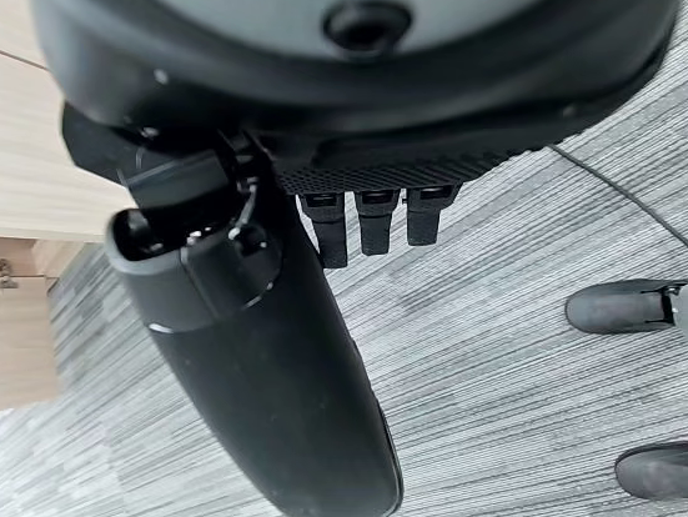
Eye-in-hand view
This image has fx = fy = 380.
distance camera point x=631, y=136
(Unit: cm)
54.4

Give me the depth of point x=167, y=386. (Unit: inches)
38.7

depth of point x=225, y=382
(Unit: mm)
67

